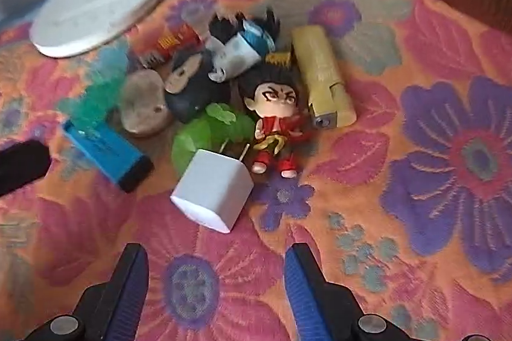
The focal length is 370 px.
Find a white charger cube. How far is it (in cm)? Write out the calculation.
Location: (212, 189)
Opposite edges: (184, 173), (245, 205)
Size in pixels = √((245 − 184)² + (205 − 173)²) = 69 px
True size ≈ 3.3 cm
Depth = focal length × true size / size in pixels = 370 × 3.3 / 69 = 17.7 cm
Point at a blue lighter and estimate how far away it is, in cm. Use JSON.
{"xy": [107, 156], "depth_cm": 21.6}
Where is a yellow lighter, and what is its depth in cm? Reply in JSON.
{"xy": [320, 78], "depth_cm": 20.1}
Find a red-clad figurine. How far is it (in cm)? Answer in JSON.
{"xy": [276, 117], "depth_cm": 18.8}
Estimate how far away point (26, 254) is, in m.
0.209
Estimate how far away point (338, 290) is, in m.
0.090
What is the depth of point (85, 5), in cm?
33.2
